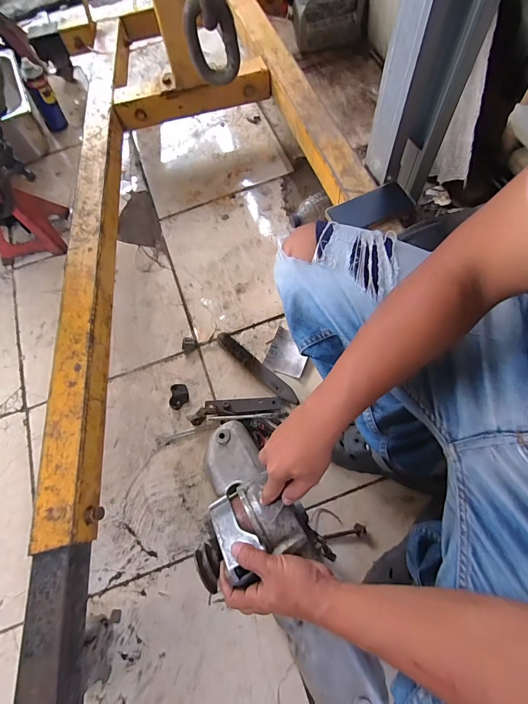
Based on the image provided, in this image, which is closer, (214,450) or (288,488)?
(288,488)

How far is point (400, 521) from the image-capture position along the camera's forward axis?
25.76 inches

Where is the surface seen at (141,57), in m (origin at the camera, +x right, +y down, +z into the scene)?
(-0.435, -1.046, 1.274)

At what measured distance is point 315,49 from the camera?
118.9cm

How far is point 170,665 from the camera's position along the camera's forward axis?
1.988 ft

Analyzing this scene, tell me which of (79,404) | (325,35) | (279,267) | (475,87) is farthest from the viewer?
(325,35)

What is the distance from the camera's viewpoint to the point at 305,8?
3.584 ft

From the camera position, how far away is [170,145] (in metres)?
1.09

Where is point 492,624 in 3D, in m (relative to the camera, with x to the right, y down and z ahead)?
(0.179, 0.214, 0.281)

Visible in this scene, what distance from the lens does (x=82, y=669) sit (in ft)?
1.77

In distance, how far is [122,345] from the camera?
86.6cm

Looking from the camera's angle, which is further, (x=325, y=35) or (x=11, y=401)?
(x=325, y=35)

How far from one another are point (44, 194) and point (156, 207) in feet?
1.14

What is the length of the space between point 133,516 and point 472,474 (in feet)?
1.98

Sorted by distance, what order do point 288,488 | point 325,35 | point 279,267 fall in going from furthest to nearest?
point 325,35
point 279,267
point 288,488

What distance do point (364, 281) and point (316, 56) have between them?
3.841 feet

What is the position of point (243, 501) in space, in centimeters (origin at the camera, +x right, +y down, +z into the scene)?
(-2.8, 21.0, 50.2)

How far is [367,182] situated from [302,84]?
0.36 meters

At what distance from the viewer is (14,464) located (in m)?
0.75

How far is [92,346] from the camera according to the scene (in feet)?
2.19

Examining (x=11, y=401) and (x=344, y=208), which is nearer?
(x=344, y=208)

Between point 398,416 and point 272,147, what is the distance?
0.89 m

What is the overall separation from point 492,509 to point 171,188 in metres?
1.04
